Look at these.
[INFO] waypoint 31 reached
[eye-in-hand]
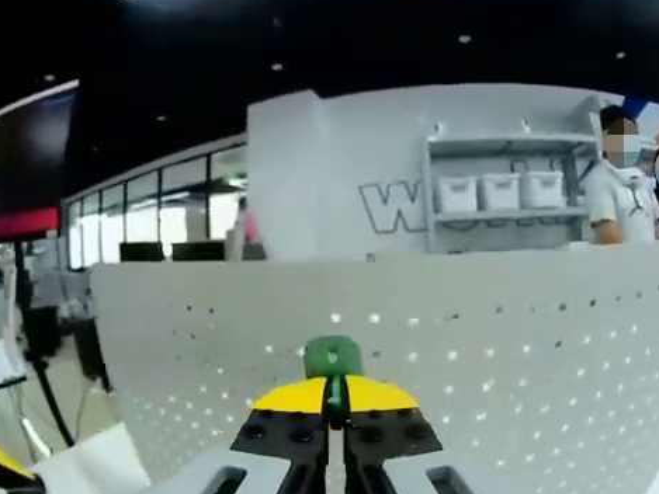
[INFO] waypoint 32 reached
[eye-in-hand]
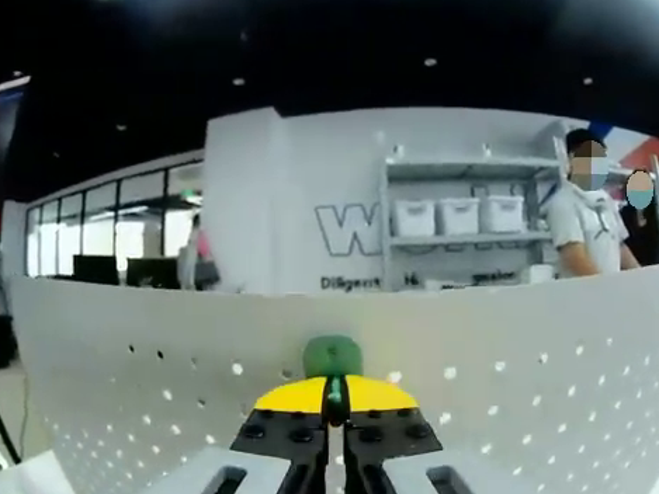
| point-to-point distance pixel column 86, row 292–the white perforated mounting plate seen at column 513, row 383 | 0.26 metres |
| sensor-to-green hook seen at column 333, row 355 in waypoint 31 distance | 0.12 metres |
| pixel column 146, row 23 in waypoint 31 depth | 1.43 metres |
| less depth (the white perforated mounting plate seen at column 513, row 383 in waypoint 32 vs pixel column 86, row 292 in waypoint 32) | The white perforated mounting plate seen at column 513, row 383 in waypoint 32 |
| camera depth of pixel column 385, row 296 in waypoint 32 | 0.12 metres |
